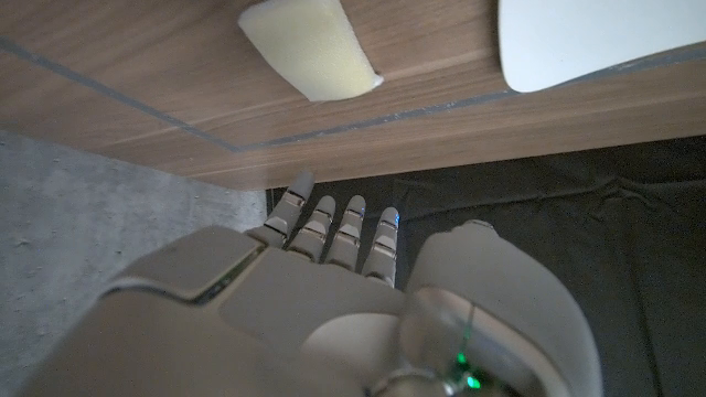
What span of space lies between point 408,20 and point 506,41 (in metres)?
0.089

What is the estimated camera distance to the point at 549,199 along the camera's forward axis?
0.471 meters

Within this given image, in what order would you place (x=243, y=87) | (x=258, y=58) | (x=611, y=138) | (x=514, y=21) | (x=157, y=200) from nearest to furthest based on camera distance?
(x=514, y=21) → (x=258, y=58) → (x=243, y=87) → (x=611, y=138) → (x=157, y=200)

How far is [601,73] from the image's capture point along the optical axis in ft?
0.838

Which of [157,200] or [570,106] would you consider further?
[157,200]

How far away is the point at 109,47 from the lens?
0.649 ft

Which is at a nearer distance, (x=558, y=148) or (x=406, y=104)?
(x=406, y=104)

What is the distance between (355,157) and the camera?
461 mm

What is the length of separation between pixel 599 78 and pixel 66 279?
74.5 centimetres

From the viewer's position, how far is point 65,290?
0.369 meters

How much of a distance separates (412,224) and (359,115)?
0.314 meters

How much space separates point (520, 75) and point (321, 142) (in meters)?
0.266

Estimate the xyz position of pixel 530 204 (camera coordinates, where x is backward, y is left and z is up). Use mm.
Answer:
(-482, -340, 5)

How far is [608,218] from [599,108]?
0.219 m

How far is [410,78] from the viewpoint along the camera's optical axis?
252 millimetres

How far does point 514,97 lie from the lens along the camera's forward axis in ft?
0.949

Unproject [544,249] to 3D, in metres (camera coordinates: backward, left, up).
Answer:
(-0.465, -0.355, -0.075)

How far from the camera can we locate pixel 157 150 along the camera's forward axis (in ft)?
1.303

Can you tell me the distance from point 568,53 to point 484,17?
92 millimetres

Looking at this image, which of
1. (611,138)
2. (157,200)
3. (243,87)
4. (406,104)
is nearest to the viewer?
(243,87)

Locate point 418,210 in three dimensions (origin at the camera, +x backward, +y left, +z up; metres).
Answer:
(-0.563, -0.141, -0.006)

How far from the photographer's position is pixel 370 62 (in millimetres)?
227

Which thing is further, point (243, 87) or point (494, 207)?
point (494, 207)
